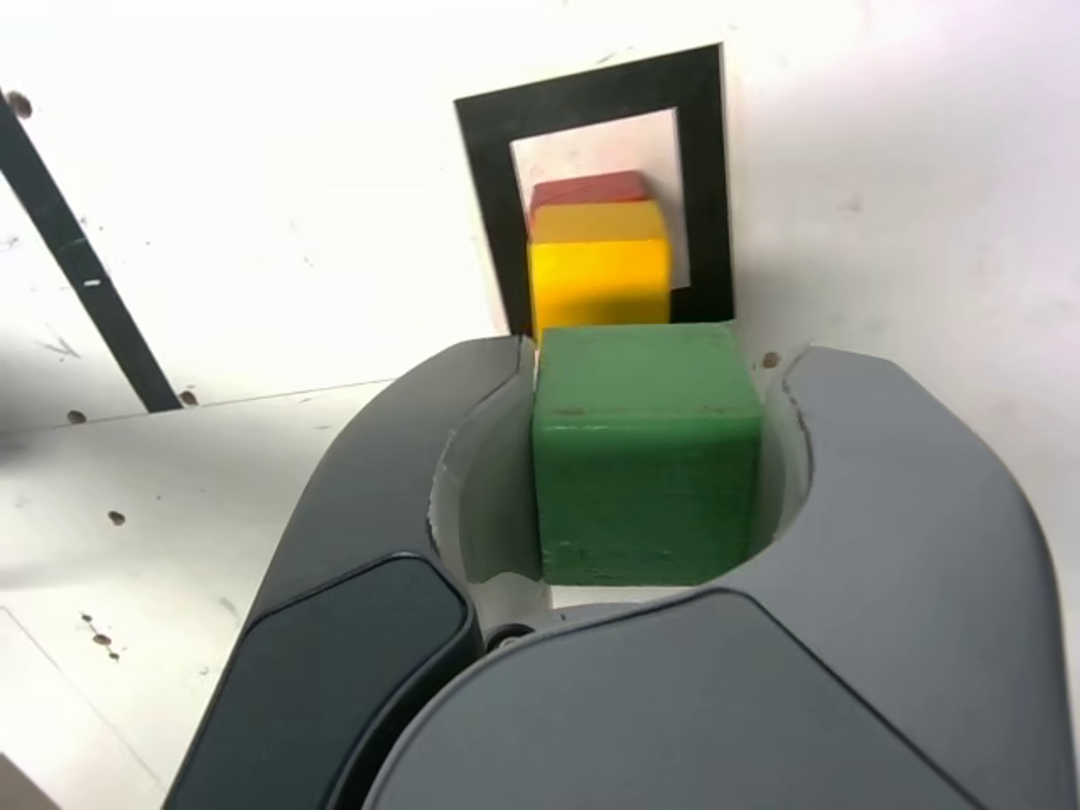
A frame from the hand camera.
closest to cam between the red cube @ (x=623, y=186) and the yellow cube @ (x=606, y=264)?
the yellow cube

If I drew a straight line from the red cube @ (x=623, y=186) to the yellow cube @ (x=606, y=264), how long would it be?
6 cm

